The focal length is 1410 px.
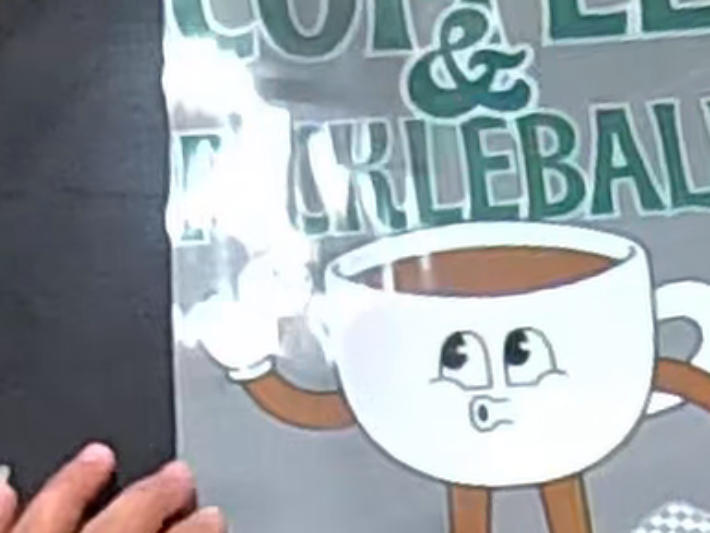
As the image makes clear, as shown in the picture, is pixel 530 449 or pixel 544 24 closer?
pixel 530 449

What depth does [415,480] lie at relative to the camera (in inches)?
20.47

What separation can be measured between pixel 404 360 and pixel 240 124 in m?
0.130

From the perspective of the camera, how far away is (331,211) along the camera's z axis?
57.7cm

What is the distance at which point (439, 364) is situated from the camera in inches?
21.33

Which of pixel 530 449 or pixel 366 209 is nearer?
pixel 530 449

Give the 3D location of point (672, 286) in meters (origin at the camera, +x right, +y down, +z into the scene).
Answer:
(0.124, 0.008, 0.555)

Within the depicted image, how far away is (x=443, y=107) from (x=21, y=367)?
0.205 m

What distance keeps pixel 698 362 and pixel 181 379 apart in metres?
0.197

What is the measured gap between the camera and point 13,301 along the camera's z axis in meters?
0.560

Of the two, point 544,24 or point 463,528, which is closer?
point 463,528

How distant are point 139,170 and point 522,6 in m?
0.183

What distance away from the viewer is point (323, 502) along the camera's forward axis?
0.518 meters

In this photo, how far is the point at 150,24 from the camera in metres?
0.623

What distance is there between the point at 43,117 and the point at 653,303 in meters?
0.267

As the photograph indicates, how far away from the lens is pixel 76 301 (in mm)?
559

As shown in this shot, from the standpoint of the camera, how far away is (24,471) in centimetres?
52.1

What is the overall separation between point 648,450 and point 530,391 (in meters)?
0.048

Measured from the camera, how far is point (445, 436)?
527mm

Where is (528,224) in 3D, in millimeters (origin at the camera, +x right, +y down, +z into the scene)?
(70, -17, 571)

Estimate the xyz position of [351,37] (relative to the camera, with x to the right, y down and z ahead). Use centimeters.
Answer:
(-0.2, -10.0, 61.7)
